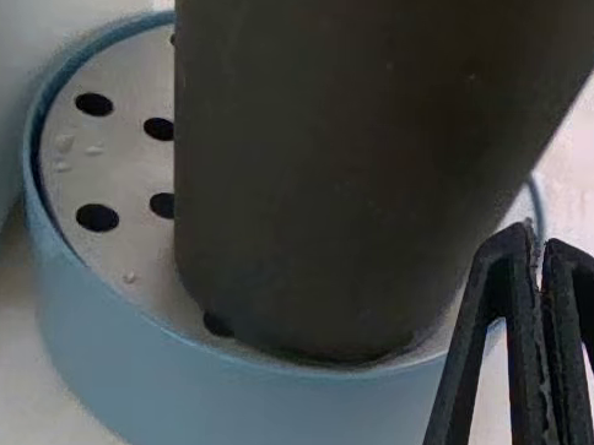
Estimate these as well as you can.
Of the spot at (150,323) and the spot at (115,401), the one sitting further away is the spot at (115,401).
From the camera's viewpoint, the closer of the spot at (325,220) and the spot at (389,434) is the spot at (325,220).
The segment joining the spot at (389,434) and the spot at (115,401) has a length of 2.5 inches.
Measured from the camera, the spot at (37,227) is 7.2 inches away.
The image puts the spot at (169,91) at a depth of 8.3 inches.
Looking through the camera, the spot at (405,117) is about 4.7 inches away.
